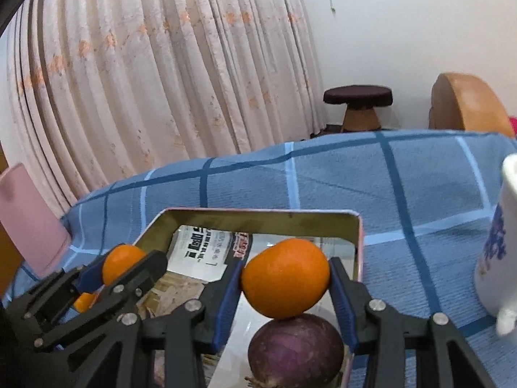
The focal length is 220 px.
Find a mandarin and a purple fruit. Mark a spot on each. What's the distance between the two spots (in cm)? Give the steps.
Mandarin: pixel (286, 279), depth ~ 9.5 cm
Purple fruit: pixel (294, 354), depth ~ 7.9 cm
Gap in the image plane ~ 3.1 cm
Depth gap = 9.5 - 7.9 = 1.6 cm
Total distance = sqrt(gap in the image plane**2 + depth gap**2) = sqrt(3.1**2 + 1.6**2) = 3.5 cm
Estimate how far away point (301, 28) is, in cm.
163.2
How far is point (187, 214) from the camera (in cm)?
21.2
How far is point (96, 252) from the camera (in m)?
0.262
